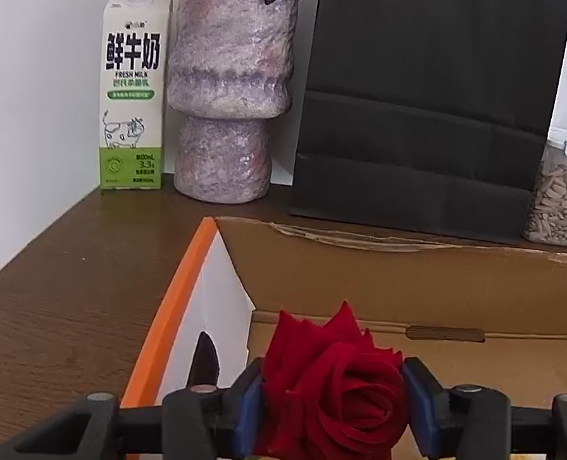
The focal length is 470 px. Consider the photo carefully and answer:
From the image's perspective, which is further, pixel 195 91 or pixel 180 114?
pixel 180 114

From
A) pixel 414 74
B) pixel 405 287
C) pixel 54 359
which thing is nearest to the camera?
pixel 54 359

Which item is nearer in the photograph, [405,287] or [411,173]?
[405,287]

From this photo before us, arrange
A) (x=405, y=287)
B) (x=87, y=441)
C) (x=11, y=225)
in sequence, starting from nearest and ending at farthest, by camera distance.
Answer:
(x=87, y=441) < (x=405, y=287) < (x=11, y=225)

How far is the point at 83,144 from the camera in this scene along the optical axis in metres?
0.598

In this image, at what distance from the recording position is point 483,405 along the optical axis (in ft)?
0.293

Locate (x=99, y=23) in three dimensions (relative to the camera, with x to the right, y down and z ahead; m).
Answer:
(-0.242, -0.265, 0.535)

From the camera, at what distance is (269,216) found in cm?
48.5

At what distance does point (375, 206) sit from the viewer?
477 mm

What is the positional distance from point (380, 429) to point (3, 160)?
0.692m

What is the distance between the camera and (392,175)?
1.521ft

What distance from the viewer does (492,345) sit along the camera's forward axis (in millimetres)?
297

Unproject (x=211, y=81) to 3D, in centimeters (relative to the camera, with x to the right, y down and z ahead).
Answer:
(-7.1, -14.2, 43.5)

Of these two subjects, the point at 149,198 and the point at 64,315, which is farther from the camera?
the point at 149,198

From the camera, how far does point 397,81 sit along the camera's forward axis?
0.432 m

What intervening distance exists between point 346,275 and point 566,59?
0.448m

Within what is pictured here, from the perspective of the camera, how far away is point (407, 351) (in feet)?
0.952

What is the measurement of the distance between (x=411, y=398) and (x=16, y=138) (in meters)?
0.673

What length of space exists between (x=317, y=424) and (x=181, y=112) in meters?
0.393

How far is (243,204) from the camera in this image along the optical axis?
505 mm

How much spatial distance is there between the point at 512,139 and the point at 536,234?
12.3 cm

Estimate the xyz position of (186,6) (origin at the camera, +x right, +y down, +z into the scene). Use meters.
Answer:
(-0.099, -0.219, 0.421)

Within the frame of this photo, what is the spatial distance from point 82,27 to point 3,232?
13.65 inches
